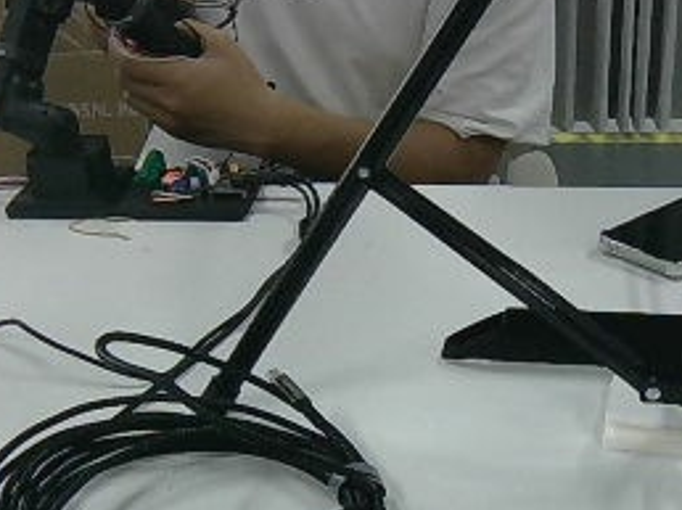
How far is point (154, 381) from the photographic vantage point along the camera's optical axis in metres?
0.787

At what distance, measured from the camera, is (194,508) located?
66.7 cm

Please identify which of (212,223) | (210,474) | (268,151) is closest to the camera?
(210,474)

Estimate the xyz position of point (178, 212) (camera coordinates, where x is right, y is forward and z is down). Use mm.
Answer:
(-132, 1044, -33)

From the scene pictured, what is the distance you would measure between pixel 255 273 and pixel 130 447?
25.6cm

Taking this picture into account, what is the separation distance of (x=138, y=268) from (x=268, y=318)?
0.270 metres

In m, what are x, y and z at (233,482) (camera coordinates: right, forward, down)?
(-0.060, 0.688, 0.127)

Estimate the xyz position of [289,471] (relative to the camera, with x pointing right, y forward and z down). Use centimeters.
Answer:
(-3.0, 69.2, 12.2)

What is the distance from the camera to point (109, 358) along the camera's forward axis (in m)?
0.820

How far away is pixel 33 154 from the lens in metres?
1.068

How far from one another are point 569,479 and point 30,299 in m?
0.439

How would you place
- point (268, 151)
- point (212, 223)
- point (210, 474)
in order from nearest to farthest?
point (210, 474)
point (212, 223)
point (268, 151)

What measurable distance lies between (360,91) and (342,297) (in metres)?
0.460

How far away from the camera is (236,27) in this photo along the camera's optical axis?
1317 mm

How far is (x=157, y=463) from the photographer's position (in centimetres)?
70.9

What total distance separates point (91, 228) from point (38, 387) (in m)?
0.254

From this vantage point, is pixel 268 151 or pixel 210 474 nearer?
pixel 210 474

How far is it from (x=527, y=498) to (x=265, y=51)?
762 mm

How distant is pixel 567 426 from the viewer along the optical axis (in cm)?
71.9

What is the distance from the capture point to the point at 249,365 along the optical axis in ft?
2.408

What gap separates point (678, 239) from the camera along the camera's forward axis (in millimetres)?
926
